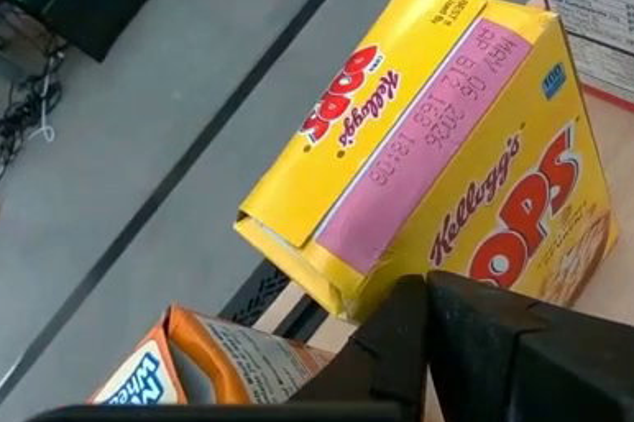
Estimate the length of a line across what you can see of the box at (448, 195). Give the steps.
Physical size ≈ 7.1 cm
Opposite edges: (359, 319), (564, 35)
Size in pixels = √((564 − 359)² + (319 − 35)²) = 350 px
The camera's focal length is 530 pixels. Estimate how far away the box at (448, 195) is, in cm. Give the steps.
Distance = focal length × physical size / size in pixels = 530 × 7.1 / 350 = 10.8 cm
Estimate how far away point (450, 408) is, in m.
0.082
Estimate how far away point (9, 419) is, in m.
1.622
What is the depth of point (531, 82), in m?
0.109
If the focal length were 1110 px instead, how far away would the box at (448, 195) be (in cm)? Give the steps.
Distance = focal length × physical size / size in pixels = 1110 × 7.1 / 350 = 22.5 cm
